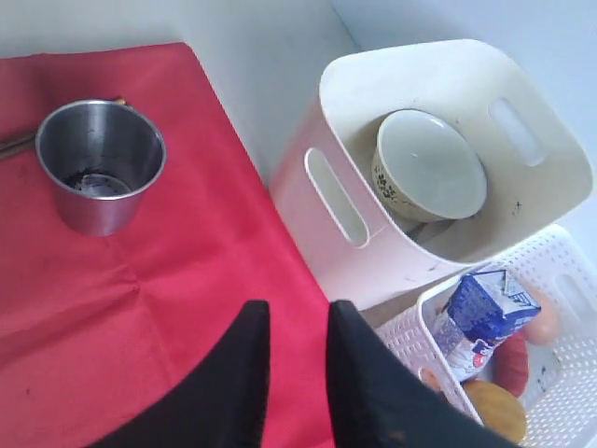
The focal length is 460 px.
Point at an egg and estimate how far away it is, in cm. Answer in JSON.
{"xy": [544, 329], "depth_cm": 44.4}
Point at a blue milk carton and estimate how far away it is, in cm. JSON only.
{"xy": [490, 307], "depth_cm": 33.5}
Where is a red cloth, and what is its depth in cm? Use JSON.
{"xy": [108, 319], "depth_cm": 32.3}
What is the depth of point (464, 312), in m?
0.352
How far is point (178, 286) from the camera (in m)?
0.353
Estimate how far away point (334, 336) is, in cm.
10.3
